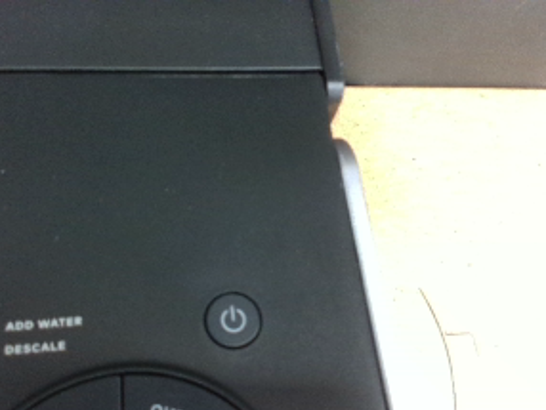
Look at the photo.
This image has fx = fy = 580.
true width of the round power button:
11 mm
